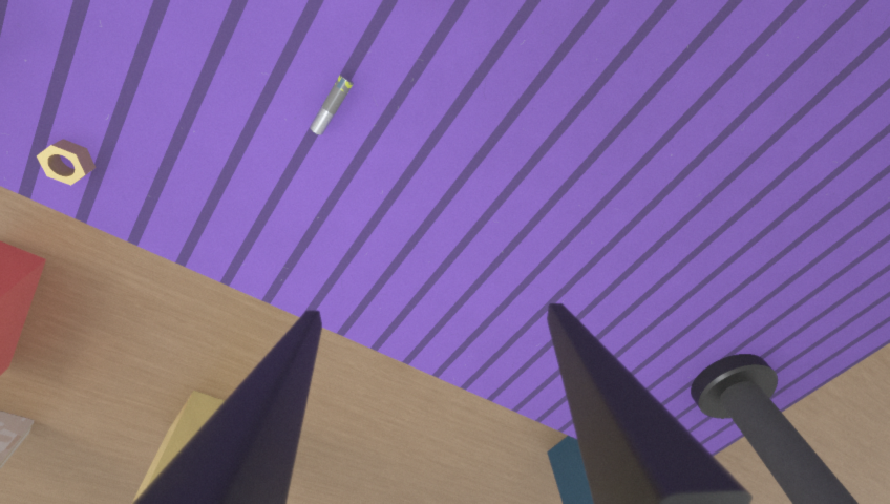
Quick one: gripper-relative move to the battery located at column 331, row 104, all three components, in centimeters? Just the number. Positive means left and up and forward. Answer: +6.8, +1.5, +21.0
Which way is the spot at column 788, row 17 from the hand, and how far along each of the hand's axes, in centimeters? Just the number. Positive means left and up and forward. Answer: -25.3, +6.5, +23.7
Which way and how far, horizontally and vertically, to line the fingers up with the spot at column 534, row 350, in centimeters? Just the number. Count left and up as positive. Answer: -10.6, -24.4
